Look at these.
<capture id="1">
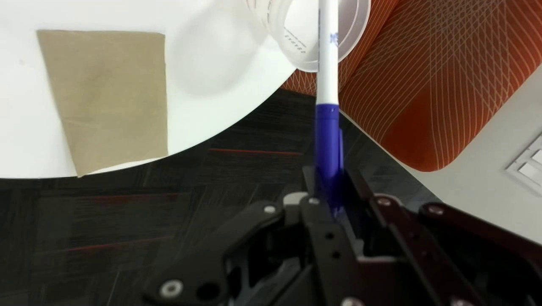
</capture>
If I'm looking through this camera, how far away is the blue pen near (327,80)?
16.6 cm
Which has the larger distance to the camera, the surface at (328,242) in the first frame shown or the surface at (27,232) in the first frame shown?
the surface at (27,232) in the first frame shown
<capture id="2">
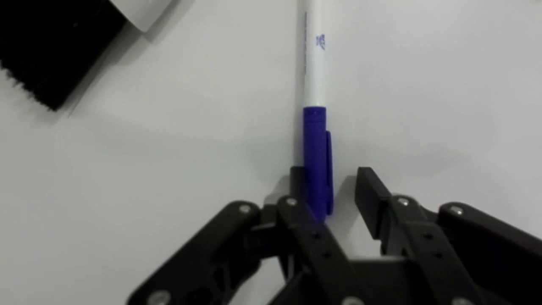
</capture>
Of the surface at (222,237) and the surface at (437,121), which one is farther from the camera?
the surface at (437,121)
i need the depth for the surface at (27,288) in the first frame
137.5 cm
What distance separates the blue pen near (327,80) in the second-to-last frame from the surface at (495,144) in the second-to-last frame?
92.8 cm
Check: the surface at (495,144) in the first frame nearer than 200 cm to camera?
yes
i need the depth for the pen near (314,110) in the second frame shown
15.7 cm
